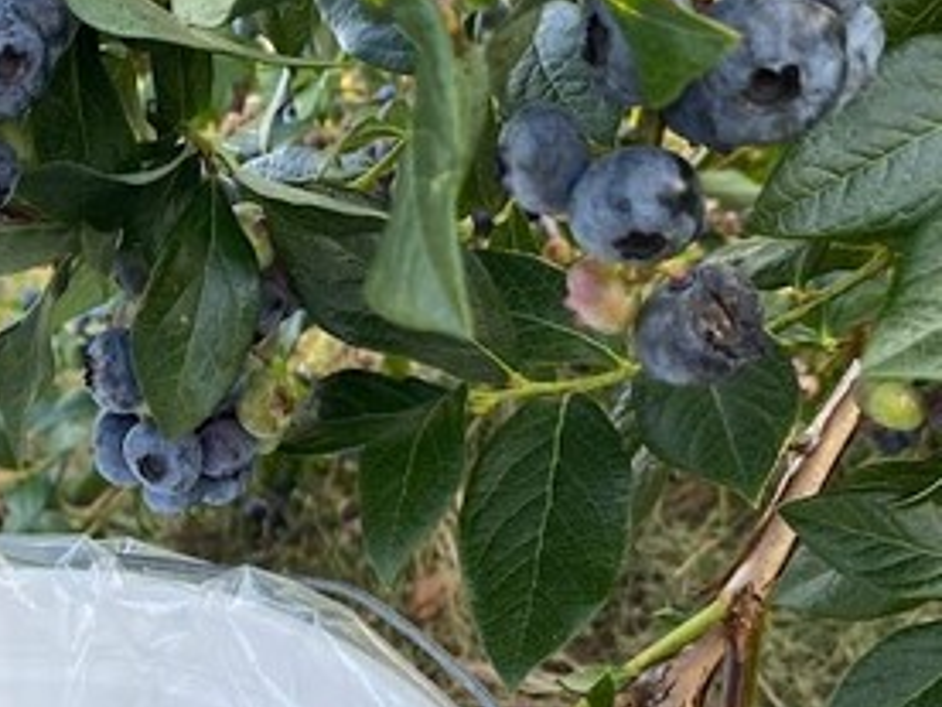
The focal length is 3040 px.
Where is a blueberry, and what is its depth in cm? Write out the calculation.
Pixel: (766, 70)
Opposite edges: (697, 141), (827, 8)
Span in pixels = sqrt((827 - 697)**2 + (141 - 8)**2) = 186 px
True span ~ 1.8 cm
Distance from the camera = focal length * true span / span in pixels = 3040 * 1.8 / 186 = 29.4 cm
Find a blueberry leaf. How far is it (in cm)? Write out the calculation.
Pixel: (544, 527)
Opposite edges: (510, 684), (571, 397)
Span in pixels = sqrt((571 - 510)**2 + (684 - 397)**2) = 293 px
True span ~ 4.0 cm
Distance from the camera = focal length * true span / span in pixels = 3040 * 4.0 / 293 = 41.5 cm
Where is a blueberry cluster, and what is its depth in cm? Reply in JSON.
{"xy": [718, 111], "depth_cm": 29.4}
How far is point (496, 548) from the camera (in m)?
0.413
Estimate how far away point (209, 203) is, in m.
0.376
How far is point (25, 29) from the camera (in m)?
0.332
